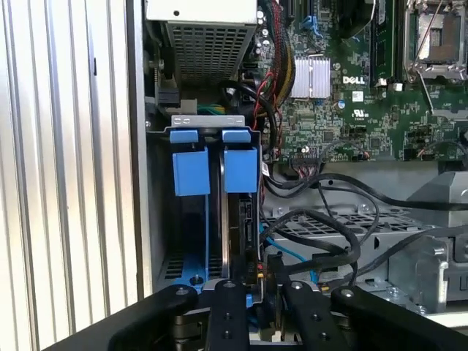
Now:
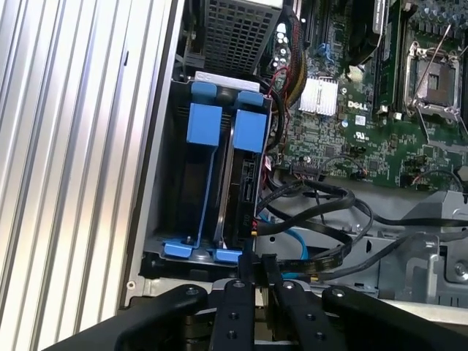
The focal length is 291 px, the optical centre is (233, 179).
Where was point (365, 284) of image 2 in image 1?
[376, 279]
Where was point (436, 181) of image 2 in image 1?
[442, 148]
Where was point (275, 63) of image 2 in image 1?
[258, 50]
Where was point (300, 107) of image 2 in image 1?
[292, 95]
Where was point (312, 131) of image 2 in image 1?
[307, 117]
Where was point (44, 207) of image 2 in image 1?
[48, 242]
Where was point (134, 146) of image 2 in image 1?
[124, 164]
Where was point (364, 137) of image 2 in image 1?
[363, 114]
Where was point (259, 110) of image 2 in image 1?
[247, 147]
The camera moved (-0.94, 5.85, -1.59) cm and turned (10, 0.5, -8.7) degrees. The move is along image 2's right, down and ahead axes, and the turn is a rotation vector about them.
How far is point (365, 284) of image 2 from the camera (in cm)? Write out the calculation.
Match in image 1: (376, 279)
Lens distortion: small
With the camera's turn undone = (376, 279) rotated by (-10, -0.5, 8.7) degrees = (363, 362)
Parallax in y = 362 − 284 = 78 px
Pixels from centre = 362 − 179 = 183 px
Depth = (focal length × move down − pixels from centre × move ahead) / parallax = (291 × 5.85 − 183 × (-1.59)) / 78 = (1702.35 − (-290.97)) / 78 = 1993.32 / 78 = 25.6 cm
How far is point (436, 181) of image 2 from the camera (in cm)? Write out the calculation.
Match in image 1: (442, 148)
Lens distortion: small
With the camera's turn undone = (442, 148) rotated by (-10, -0.5, 8.7) degrees = (438, 231)
Parallax in y = 231 − 181 = 50 px
Pixels from centre = 231 − 179 = 52 px
Depth = (focal length × move down − pixels from centre × move ahead) / parallax = (291 × 5.85 − 52 × (-1.59)) / 50 = (1702.35 − (-82.68)) / 50 = 1785.03 / 50 = 35.7 cm
